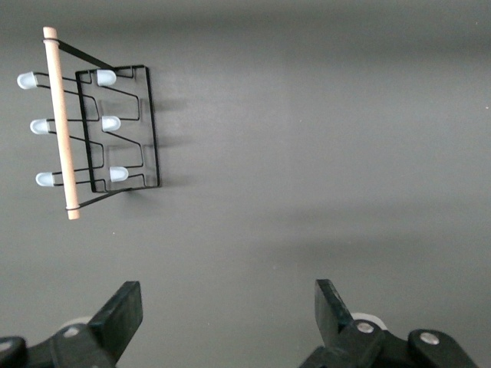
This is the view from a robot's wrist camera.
the rod seen at [51, 45] side relative to gripper (left/right) - Left
the rod seen at [51, 45] above/below tool axis (wrist cam) - Up: 22.4 centimeters
end effector to the rod seen at [51, 45] axial - 23.2 centimeters
